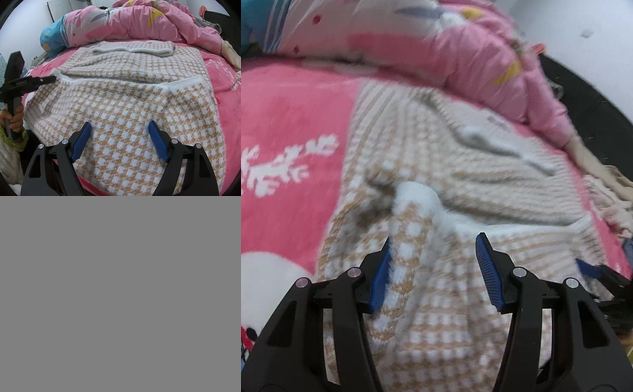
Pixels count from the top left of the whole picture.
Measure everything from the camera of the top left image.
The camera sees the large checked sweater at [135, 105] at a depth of 130 millimeters.
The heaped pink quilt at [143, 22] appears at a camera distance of 322 millimeters.
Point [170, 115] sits 110 millimeters from the camera.
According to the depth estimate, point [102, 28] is 381 millimeters from the camera.
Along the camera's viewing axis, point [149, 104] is 125 millimeters out.
